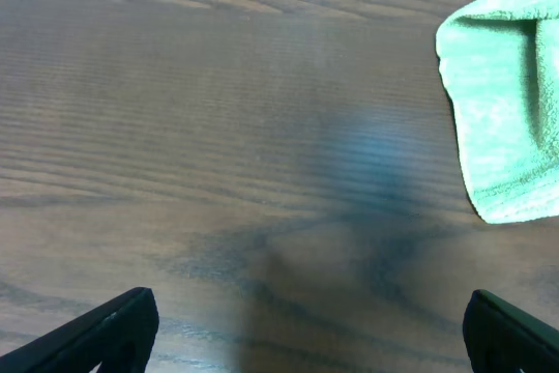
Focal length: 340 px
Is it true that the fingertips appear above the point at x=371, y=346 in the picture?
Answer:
Yes
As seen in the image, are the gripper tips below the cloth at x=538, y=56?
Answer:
Yes
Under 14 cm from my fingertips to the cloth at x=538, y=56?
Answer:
No
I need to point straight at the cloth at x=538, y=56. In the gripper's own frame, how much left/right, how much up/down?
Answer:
18.2 cm to the right; 4.9 cm up
